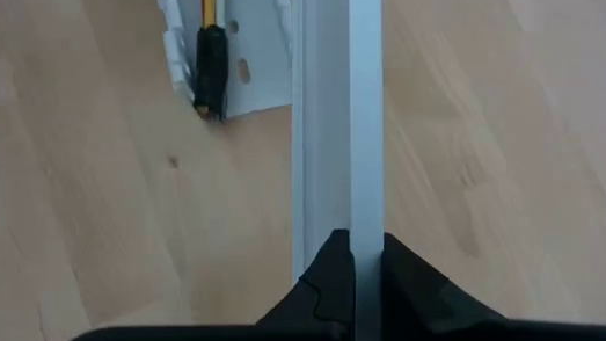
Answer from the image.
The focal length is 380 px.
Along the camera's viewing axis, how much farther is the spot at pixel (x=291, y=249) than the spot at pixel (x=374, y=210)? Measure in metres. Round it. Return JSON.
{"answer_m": 0.09}

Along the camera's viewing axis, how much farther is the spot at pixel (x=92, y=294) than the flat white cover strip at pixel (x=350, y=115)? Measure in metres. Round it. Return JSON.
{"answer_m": 0.08}

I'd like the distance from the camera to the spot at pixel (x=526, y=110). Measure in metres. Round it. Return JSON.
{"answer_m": 0.20}

